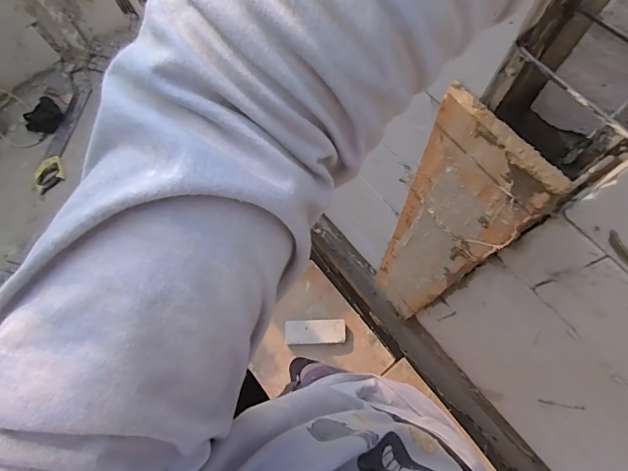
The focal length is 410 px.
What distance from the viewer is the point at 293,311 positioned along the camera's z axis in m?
1.398

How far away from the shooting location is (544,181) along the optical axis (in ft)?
1.370

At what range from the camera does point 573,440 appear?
95.1cm

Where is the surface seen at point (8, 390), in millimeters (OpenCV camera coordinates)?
(-92, 46, 127)

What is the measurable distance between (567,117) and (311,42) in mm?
463

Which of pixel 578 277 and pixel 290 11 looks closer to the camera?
pixel 290 11

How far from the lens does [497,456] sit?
5.430 ft

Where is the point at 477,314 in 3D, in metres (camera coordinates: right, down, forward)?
(0.375, 0.178, 0.929)

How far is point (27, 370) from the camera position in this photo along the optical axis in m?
0.129

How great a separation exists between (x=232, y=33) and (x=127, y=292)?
89 mm

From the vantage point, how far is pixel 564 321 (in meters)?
0.621

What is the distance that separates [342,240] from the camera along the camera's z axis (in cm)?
156.0

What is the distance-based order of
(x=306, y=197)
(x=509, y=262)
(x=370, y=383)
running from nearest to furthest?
(x=306, y=197) < (x=370, y=383) < (x=509, y=262)

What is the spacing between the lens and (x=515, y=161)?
43.0 centimetres

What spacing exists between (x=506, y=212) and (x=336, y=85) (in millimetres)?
439

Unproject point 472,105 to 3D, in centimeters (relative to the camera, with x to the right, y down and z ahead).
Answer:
(18.0, -14.8, 44.9)

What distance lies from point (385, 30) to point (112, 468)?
0.545 ft

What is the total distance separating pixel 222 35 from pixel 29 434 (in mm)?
135

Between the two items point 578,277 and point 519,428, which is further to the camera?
point 519,428

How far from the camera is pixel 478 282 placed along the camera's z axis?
787 millimetres

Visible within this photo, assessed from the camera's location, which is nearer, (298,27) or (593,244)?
(298,27)

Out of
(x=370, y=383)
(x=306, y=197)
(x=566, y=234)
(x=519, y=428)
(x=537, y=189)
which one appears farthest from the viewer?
(x=519, y=428)

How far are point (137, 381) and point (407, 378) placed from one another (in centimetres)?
136.0
